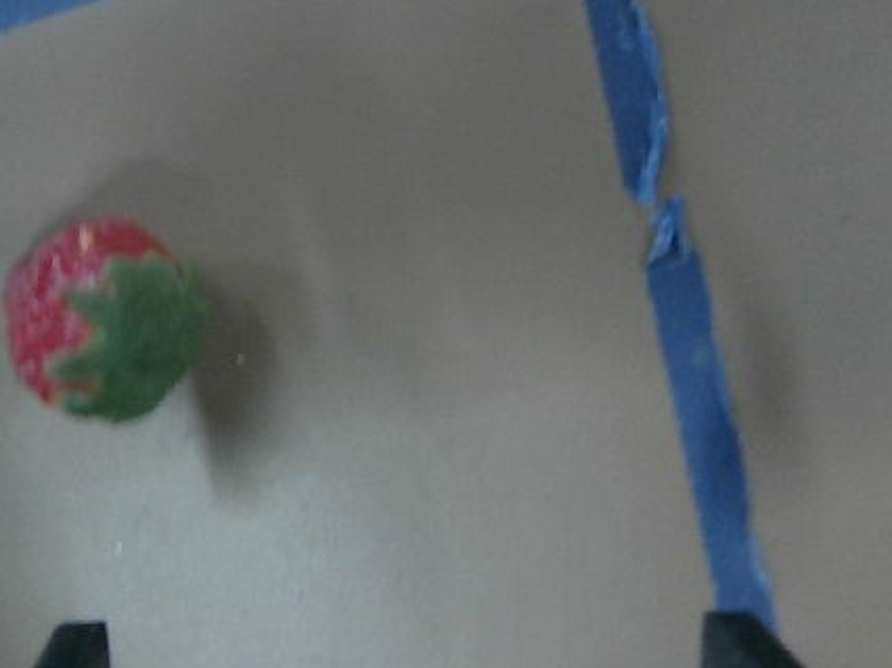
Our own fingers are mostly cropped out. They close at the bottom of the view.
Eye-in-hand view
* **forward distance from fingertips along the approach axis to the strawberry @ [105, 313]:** 1.9cm.
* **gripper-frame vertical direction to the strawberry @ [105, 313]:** Up.
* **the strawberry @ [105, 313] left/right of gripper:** Left.
